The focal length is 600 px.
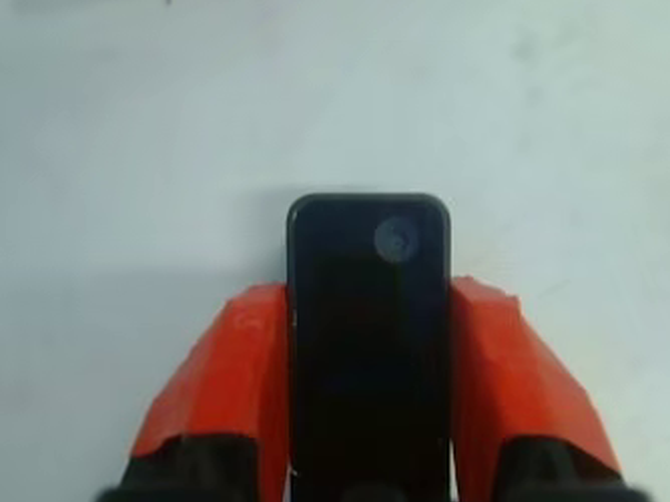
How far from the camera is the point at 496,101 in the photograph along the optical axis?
11.8 cm

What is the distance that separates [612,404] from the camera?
0.111 m

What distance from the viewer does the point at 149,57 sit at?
0.120 m

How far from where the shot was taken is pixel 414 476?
10.1 cm

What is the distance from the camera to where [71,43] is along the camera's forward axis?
121 millimetres

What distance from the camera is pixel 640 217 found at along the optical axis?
0.380 feet

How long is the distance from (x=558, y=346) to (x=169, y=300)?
7.5cm

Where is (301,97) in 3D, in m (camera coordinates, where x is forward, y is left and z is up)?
(0.119, 0.006, 0.028)

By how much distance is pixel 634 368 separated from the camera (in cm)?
11.2

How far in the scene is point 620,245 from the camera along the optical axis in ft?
0.378

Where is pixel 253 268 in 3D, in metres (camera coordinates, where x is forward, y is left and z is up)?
(0.116, 0.015, -0.003)

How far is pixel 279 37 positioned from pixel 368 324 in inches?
2.24

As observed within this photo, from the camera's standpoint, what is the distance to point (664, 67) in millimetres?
119

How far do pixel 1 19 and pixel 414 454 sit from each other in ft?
0.361

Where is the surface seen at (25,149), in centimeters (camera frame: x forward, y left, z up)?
(11.9, 5.8, 1.8)

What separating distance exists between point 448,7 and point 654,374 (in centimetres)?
8.1

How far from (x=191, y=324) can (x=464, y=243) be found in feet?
0.179

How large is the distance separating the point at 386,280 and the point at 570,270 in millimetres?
39
